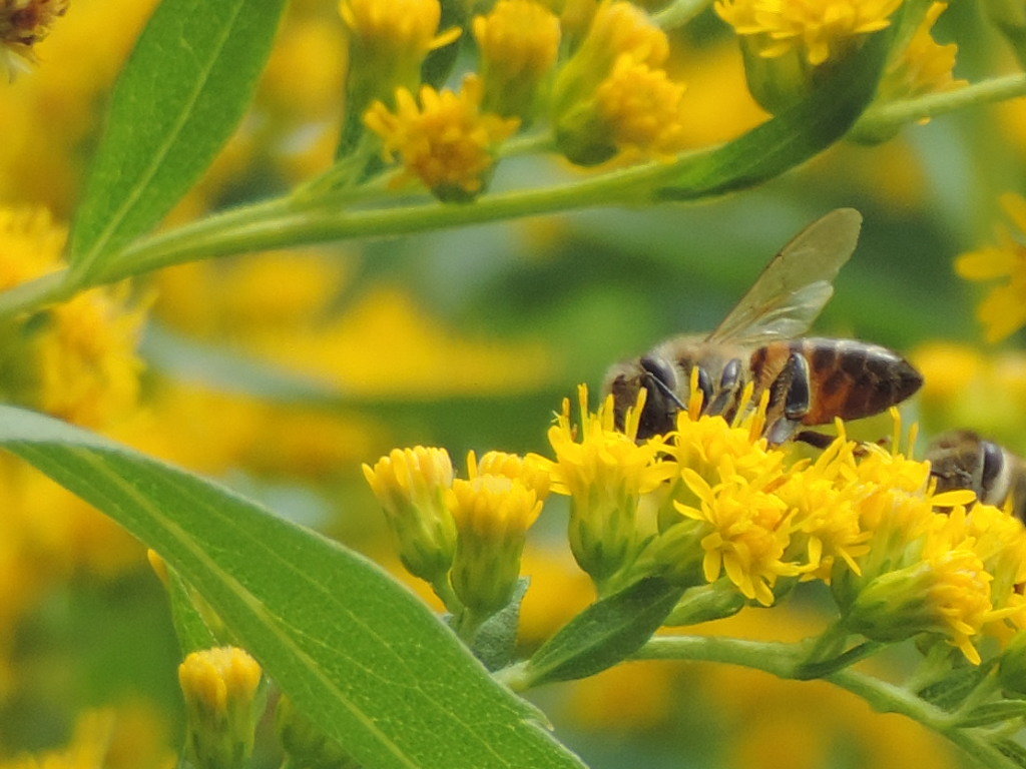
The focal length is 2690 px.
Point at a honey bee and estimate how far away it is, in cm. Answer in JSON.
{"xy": [774, 352], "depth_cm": 12.4}
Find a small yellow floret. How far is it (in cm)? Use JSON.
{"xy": [606, 485], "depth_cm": 10.1}
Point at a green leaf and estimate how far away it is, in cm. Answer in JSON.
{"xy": [788, 130], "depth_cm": 9.9}
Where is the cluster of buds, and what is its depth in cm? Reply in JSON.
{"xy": [462, 522], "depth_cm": 10.0}
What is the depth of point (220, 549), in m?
0.088
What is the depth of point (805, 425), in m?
0.122
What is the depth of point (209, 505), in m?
0.087
